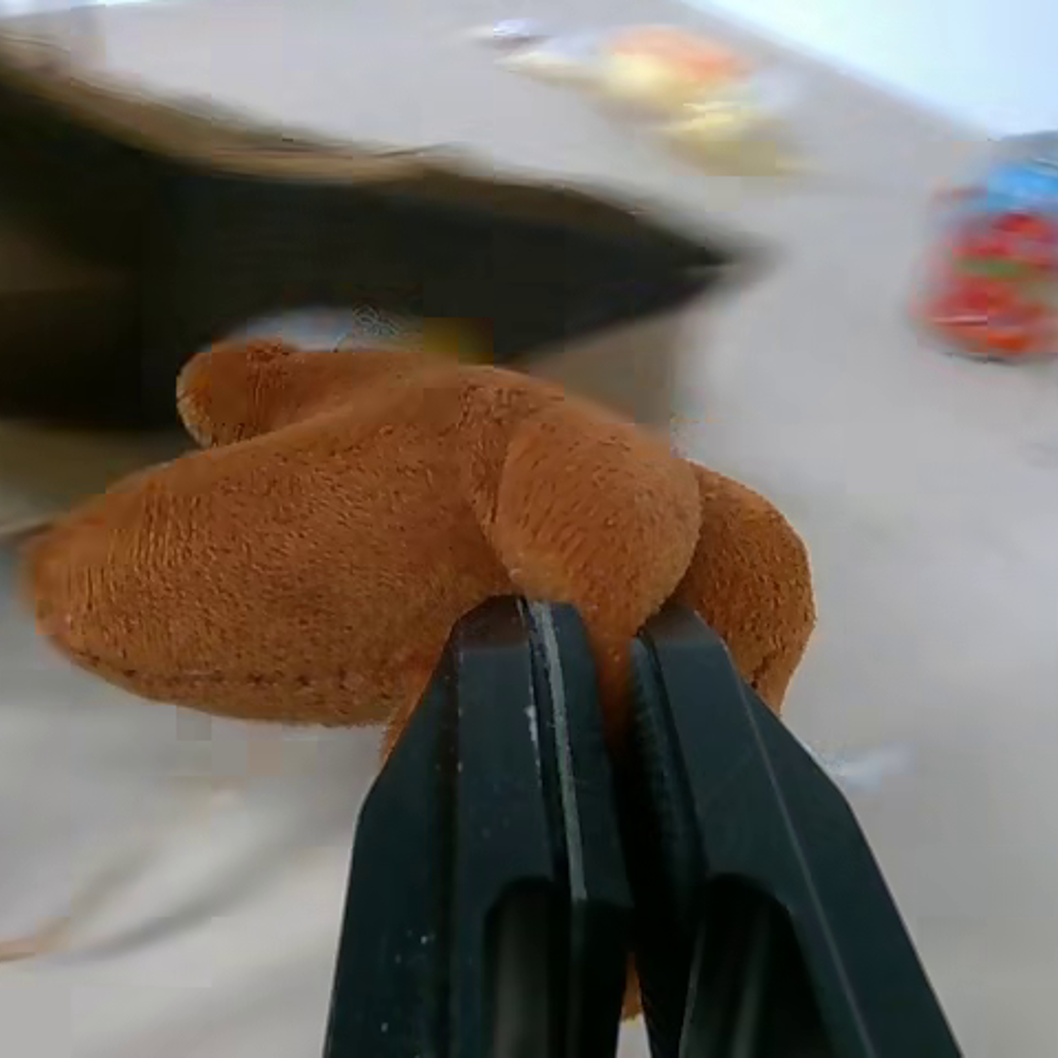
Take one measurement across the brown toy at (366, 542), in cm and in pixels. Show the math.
Actual size: about 10.1 cm
Opposite edges: (108, 488), (809, 636)
Apparent size = sqrt((809 - 108)^2 + (636 - 488)^2) = 716 px
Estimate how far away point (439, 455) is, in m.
0.11
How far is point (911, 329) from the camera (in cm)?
40.5
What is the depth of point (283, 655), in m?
0.11
